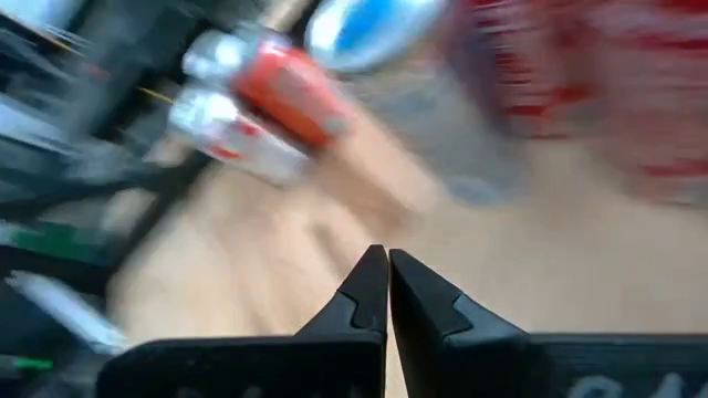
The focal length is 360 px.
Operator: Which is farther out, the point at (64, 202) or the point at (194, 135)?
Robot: The point at (64, 202).
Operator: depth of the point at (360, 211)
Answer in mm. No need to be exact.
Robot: Approximately 329 mm.
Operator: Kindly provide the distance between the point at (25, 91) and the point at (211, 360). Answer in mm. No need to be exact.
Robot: Approximately 3403 mm.
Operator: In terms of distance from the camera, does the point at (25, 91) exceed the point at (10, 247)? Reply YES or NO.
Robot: YES.
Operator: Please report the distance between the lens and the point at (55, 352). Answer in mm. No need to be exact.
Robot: Approximately 565 mm.
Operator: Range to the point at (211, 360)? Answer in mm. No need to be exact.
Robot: Approximately 34 mm.
